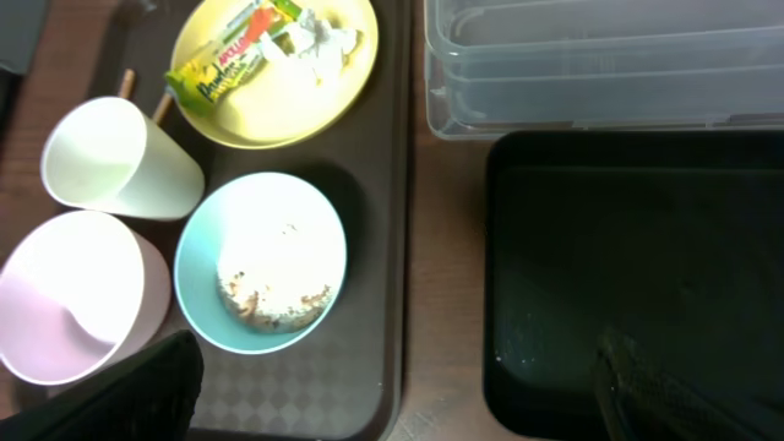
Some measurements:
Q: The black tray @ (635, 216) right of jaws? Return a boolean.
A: True
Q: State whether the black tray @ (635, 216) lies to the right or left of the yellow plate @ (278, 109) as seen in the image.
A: right
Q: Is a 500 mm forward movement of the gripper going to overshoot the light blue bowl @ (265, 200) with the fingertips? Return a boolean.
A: True
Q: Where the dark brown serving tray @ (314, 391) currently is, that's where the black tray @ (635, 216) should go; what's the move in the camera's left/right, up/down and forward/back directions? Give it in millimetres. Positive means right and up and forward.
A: -224, -124, +5
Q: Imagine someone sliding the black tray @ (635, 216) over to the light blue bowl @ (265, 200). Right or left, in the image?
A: left
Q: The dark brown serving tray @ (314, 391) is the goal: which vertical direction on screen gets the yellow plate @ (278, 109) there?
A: down
